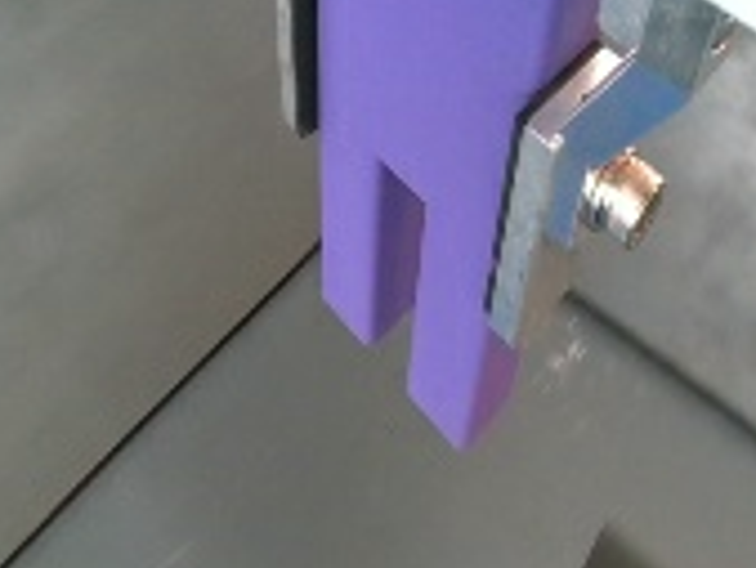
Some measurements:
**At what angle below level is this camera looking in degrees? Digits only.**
47

